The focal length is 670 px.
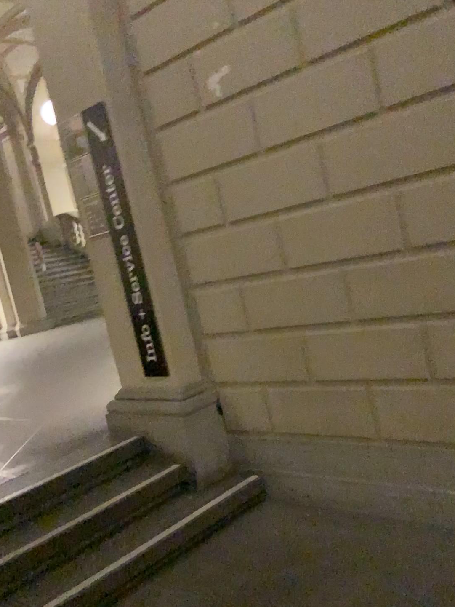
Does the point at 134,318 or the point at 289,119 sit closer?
the point at 289,119

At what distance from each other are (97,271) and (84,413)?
1.32 m

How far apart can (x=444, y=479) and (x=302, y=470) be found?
79cm

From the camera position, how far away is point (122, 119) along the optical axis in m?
3.56

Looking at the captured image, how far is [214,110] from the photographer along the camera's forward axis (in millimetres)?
3258

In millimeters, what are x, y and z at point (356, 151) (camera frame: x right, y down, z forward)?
(531, -627, 2761)

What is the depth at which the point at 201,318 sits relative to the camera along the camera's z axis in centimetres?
366

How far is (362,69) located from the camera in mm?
2655

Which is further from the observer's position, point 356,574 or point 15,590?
point 15,590

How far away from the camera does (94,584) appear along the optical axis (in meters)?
2.81

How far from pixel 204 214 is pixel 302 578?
180cm

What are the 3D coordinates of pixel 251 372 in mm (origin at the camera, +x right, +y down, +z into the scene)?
(127, 359, 3483)

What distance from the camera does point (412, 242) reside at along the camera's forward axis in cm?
268

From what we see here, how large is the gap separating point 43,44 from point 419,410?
284 cm

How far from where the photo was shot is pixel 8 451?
163 inches

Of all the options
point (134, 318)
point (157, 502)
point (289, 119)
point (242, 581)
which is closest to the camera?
point (242, 581)

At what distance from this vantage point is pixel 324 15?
8.93 ft

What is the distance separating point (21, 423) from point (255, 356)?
2.04 metres

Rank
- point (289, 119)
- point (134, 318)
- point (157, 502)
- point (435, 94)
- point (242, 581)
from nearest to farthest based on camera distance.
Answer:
point (435, 94) < point (242, 581) < point (289, 119) < point (157, 502) < point (134, 318)

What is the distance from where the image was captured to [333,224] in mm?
2919

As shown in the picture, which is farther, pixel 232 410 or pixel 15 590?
pixel 232 410

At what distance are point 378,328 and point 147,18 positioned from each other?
1.95 metres

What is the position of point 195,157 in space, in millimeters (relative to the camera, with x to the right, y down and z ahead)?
(-164, -737, 3419)
